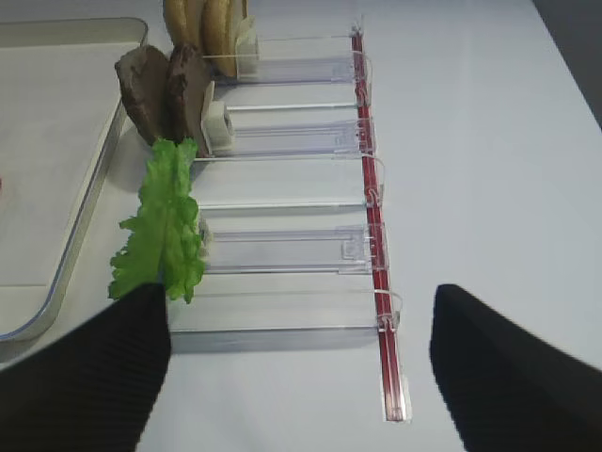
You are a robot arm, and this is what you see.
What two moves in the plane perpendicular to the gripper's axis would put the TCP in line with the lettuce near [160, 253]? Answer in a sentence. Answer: To line the gripper up with the lettuce near [160, 253] in its own frame, it should move 81 mm left and 51 mm down.
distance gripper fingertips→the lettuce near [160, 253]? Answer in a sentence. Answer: Distance from the claw tips to the lettuce near [160, 253] is estimated at 164 mm.
